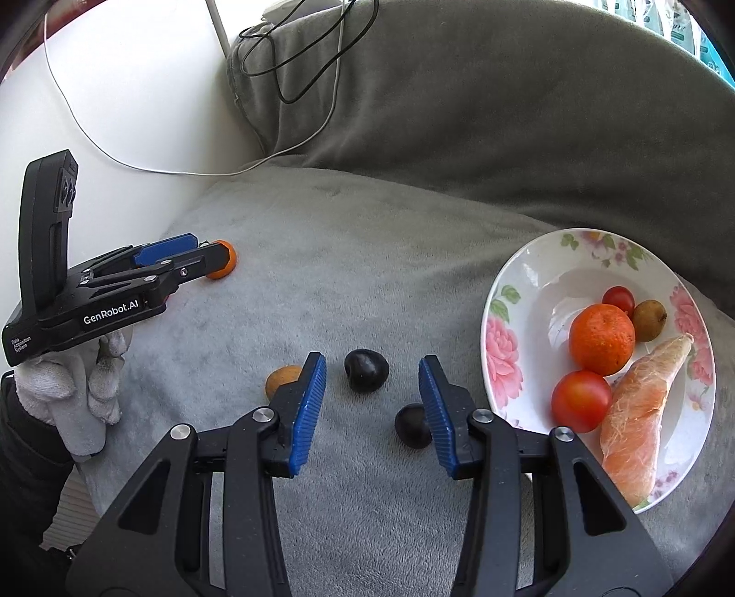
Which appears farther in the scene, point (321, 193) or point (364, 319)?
point (321, 193)

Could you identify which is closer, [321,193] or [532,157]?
[532,157]

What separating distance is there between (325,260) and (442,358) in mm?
117

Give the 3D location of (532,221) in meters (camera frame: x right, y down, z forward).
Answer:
(0.136, -0.058, 0.204)

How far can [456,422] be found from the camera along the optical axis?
0.074 meters

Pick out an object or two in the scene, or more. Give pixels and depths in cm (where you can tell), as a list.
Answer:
- glossy dark plum [366,370]: 14.3 cm
- white floral plate [528,276]: 14.9 cm
- small tan fruit [281,378]

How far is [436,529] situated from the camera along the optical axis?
3.81 inches

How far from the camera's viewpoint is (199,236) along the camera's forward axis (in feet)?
0.943

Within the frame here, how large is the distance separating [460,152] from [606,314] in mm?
194

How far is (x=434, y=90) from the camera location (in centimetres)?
19.7

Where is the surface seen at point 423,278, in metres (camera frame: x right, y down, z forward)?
(0.037, -0.008, 0.189)

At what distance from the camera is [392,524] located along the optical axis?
0.103 metres

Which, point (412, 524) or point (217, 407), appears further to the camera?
point (217, 407)

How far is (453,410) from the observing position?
0.080 metres

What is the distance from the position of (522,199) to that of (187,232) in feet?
1.258

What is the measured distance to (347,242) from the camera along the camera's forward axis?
0.746 feet

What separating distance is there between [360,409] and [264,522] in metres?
0.108

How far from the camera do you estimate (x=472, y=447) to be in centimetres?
6.5
